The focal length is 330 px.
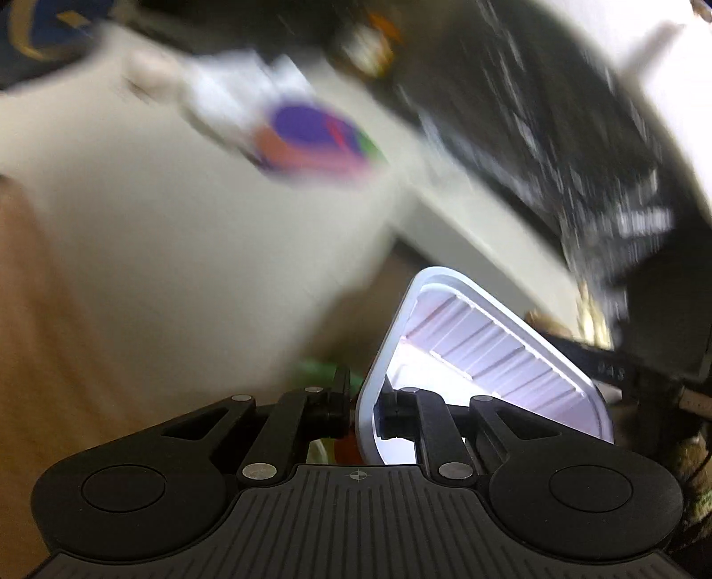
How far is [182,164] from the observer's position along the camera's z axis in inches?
6.73

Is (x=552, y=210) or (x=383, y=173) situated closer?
(x=383, y=173)

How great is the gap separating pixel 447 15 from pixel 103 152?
0.452m

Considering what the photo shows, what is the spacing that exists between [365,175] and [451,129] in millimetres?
252

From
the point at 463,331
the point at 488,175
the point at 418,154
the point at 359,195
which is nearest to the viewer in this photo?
the point at 463,331

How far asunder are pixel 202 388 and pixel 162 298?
0.136ft

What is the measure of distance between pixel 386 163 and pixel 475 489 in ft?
0.905

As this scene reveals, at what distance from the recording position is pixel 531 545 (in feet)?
0.121

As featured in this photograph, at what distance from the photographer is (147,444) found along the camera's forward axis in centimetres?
6.1

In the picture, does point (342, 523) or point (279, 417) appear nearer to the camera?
point (342, 523)

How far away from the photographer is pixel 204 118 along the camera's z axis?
0.675 ft

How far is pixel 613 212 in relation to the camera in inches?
15.32

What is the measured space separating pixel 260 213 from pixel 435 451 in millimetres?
154

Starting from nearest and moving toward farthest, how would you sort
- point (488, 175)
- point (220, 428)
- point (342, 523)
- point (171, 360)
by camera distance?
point (342, 523)
point (220, 428)
point (171, 360)
point (488, 175)

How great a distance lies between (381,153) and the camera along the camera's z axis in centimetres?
28.9

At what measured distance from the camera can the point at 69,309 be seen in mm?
102

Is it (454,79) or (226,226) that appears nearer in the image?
(226,226)

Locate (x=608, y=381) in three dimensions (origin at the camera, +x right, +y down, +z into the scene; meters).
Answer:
(0.153, 0.052, 0.154)

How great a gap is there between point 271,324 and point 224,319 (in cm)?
2.3

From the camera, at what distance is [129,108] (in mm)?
178

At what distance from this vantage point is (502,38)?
1.028ft

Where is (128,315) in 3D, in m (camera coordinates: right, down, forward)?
(-0.094, 0.008, 0.115)

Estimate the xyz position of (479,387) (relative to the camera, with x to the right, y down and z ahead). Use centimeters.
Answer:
(8.3, 6.2, 20.7)
